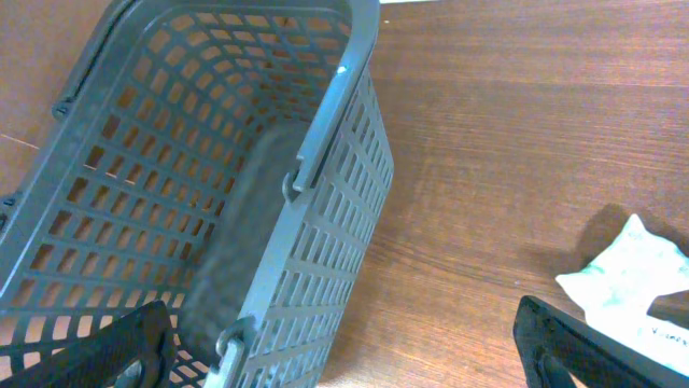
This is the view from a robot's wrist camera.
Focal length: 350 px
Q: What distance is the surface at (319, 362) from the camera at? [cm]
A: I'd estimate 40.3 cm.
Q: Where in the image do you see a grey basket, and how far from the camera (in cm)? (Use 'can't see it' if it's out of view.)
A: (216, 162), 50.8 cm
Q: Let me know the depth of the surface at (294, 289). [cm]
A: About 26.0 cm.
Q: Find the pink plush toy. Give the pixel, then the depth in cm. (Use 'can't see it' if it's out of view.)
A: can't see it
